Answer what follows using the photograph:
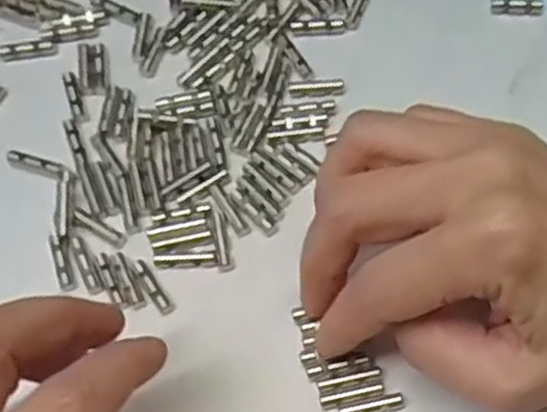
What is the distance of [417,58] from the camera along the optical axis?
0.29 metres

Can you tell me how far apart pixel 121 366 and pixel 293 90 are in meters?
0.13

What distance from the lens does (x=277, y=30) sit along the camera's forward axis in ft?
0.97

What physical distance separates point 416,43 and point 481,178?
0.12 metres

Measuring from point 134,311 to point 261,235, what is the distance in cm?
4.8

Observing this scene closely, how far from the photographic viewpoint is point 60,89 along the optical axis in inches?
11.64

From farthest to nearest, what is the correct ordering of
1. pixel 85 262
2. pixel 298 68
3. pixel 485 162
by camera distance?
pixel 298 68, pixel 85 262, pixel 485 162

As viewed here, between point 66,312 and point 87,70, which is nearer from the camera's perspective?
point 66,312

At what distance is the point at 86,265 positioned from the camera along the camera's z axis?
0.850 feet

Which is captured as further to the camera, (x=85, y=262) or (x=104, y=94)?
(x=104, y=94)

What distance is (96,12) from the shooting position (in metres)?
0.31

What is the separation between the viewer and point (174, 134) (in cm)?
27.9

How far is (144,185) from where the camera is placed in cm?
27.1

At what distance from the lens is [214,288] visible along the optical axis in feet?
0.83

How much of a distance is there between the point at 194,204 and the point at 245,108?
4.1cm

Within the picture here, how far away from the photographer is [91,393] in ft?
0.58

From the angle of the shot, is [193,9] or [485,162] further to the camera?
[193,9]

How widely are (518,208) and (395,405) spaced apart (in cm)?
8.0

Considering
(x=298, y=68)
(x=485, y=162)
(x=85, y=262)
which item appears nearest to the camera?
(x=485, y=162)

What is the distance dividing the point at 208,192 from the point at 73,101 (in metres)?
0.06

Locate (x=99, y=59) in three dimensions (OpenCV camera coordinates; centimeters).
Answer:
(-6.2, -5.2, 29.9)

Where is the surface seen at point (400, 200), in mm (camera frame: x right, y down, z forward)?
(33, -1, 195)

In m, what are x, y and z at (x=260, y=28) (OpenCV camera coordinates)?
(-0.004, -0.066, 0.297)
